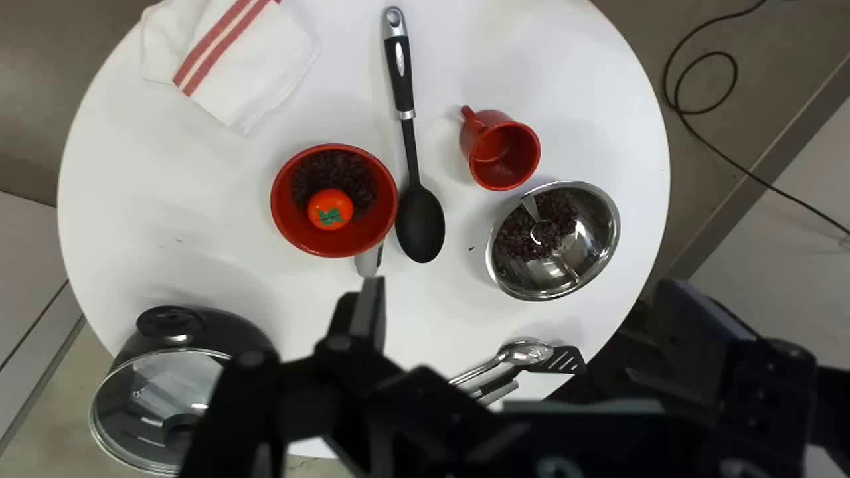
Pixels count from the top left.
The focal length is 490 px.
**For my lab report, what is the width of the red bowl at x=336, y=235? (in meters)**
It's about 0.165 meters across.

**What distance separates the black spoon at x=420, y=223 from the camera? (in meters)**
0.693 meters or so.

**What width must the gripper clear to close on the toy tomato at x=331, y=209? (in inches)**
Approximately 2.4 inches.

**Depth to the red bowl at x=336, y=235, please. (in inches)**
I'd estimate 26.5 inches.

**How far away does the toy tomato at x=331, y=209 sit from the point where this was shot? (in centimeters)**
The toy tomato at x=331, y=209 sits about 64.7 centimeters away.

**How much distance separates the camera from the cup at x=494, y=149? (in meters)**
About 0.652 meters from the camera.

